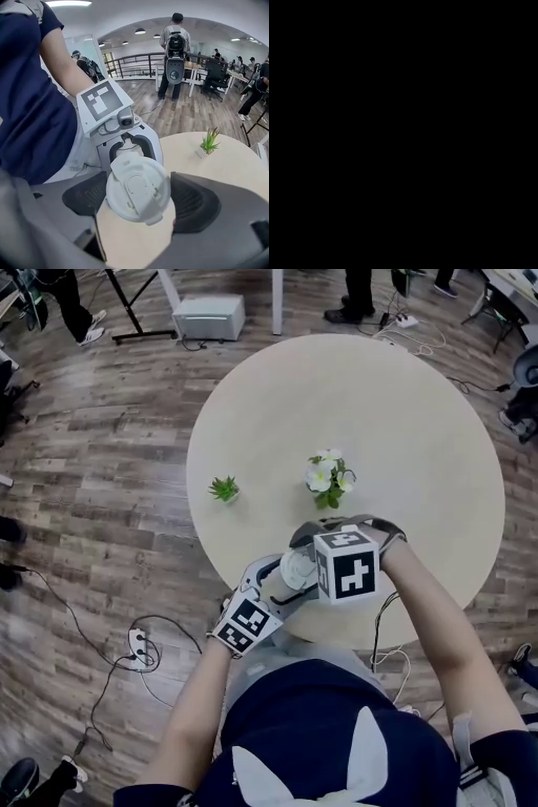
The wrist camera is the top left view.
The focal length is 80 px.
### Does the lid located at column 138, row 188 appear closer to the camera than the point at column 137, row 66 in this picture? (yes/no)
Yes.

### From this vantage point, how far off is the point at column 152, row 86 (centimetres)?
224.2

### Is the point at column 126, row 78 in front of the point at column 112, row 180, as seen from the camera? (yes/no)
No.

